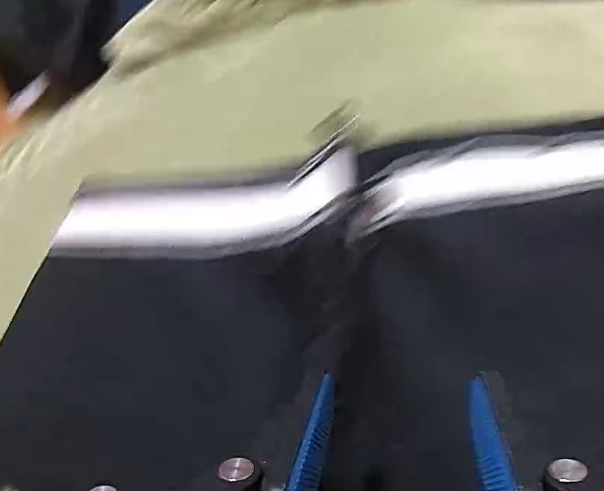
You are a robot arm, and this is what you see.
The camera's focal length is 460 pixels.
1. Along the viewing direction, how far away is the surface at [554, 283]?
18.5 centimetres
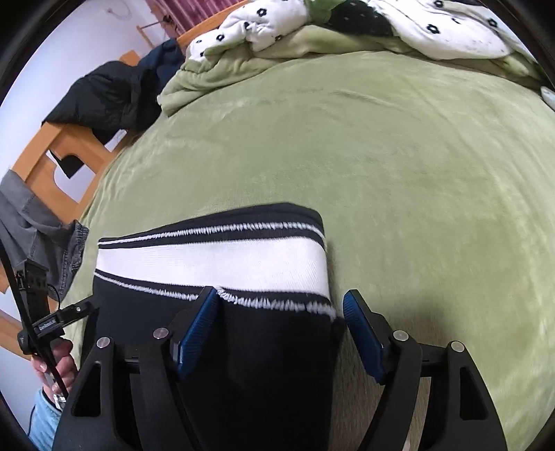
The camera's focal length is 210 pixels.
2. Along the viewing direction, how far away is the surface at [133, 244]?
16.0 centimetres
